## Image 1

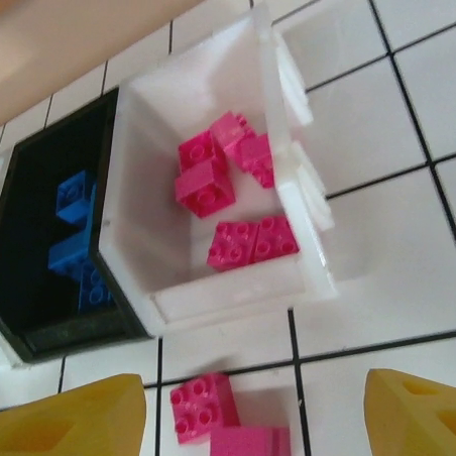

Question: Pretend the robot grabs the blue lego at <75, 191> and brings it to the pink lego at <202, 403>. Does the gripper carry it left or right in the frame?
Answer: right

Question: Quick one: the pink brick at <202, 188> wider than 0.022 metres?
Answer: yep

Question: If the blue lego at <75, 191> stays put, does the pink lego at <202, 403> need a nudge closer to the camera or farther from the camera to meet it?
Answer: farther

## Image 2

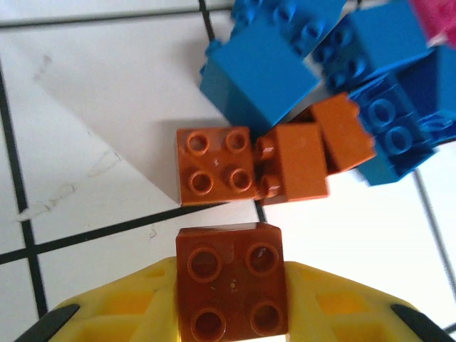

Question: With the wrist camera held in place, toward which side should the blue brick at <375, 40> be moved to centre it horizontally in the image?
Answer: left

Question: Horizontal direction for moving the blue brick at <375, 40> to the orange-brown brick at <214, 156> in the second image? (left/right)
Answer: left

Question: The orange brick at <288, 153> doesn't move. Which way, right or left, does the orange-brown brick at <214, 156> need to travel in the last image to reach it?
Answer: right

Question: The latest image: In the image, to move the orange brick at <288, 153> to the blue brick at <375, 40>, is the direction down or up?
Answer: up

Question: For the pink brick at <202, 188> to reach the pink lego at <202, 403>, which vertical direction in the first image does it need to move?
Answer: down

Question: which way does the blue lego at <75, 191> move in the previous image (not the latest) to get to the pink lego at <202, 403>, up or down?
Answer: down

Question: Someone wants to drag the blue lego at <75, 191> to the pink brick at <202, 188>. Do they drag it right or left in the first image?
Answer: right

